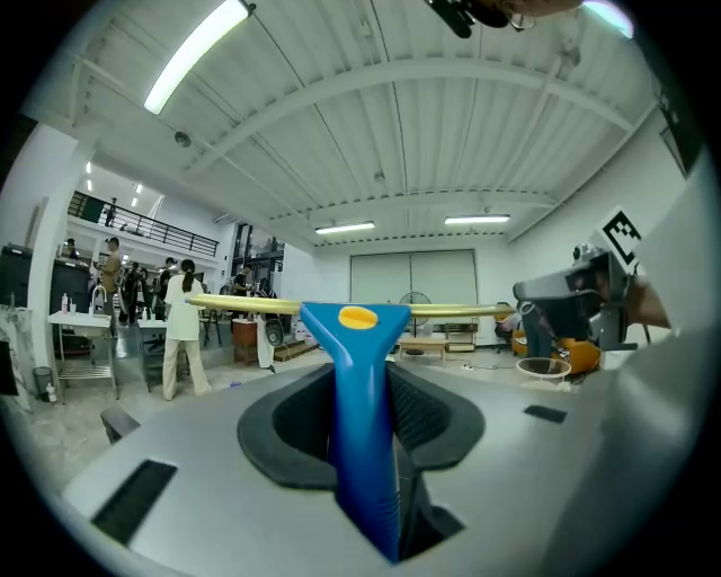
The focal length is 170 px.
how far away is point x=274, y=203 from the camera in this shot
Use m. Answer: roughly 2.736 meters
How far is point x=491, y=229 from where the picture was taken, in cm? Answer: roughly 358.0 centimeters
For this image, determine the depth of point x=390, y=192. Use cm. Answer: roughly 249.4 centimeters
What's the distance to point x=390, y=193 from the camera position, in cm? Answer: roughly 252.4 centimeters
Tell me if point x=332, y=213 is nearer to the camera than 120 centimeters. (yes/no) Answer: no
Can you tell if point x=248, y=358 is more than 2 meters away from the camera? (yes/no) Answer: yes
